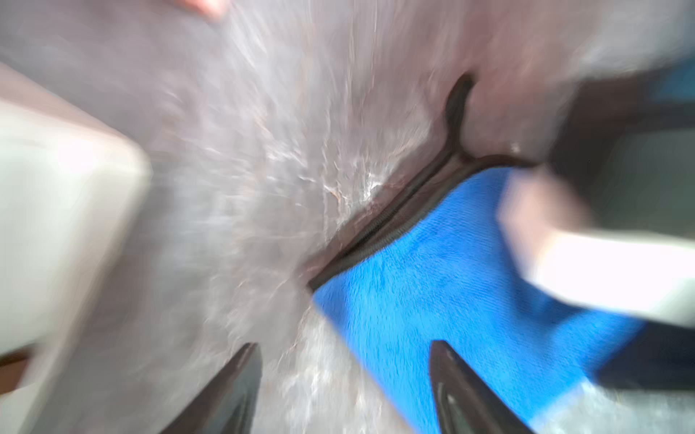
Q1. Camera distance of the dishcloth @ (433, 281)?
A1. About 0.166 m.

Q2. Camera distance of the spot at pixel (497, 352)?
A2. About 0.164 m.

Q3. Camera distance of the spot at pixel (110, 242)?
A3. About 0.170 m.

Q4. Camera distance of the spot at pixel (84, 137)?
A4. About 0.136 m.

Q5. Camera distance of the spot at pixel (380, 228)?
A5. About 0.174 m.

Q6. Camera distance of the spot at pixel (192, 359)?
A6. About 0.177 m.

